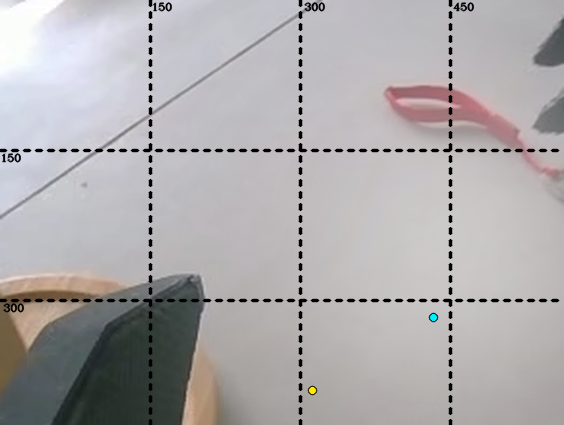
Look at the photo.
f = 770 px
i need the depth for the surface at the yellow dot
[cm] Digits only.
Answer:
26.9
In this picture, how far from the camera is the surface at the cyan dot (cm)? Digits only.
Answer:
29.1
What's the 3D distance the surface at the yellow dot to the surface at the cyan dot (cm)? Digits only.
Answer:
5.7
